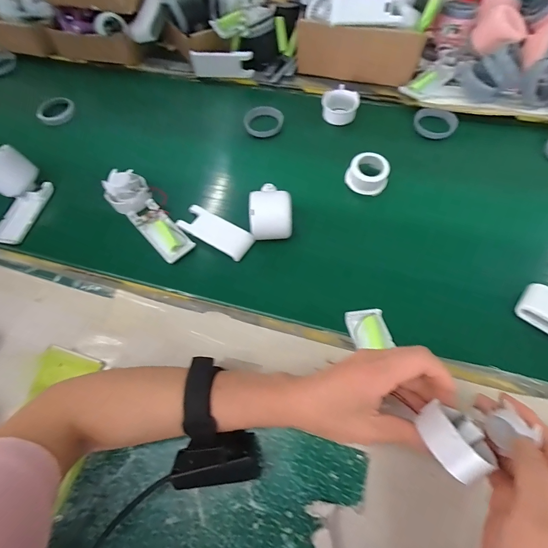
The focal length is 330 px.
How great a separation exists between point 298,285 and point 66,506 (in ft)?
1.225

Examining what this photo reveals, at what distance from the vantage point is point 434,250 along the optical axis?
1.806ft

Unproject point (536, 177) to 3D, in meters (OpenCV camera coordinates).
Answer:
(0.405, -0.149, 0.506)

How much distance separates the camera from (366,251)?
0.551 m

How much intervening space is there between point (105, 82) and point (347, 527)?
3.201 feet

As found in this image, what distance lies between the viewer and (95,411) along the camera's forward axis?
0.274 m

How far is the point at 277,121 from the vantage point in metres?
0.527

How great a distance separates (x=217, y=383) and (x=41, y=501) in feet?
0.438

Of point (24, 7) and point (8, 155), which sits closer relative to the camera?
point (8, 155)

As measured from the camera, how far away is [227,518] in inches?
11.06

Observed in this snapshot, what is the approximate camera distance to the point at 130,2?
0.573m

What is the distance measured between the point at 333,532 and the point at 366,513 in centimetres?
3.2

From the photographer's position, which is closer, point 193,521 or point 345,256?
point 193,521

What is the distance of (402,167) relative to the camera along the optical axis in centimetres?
52.4

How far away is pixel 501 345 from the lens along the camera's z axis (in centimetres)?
51.5

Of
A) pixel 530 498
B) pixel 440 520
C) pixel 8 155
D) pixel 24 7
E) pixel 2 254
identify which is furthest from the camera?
pixel 24 7

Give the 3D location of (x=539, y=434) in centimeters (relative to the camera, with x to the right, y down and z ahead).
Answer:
(18.7, 11.3, 23.0)

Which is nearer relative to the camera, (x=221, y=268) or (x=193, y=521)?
(x=193, y=521)

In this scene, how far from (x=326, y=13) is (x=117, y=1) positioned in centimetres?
35.8

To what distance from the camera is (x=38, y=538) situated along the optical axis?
0.690 ft

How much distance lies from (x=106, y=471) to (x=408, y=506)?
27.1 cm

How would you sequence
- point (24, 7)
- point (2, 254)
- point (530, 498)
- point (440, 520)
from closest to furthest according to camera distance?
1. point (530, 498)
2. point (440, 520)
3. point (2, 254)
4. point (24, 7)

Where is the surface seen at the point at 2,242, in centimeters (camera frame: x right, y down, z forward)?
(-36.6, -4.2, 44.2)
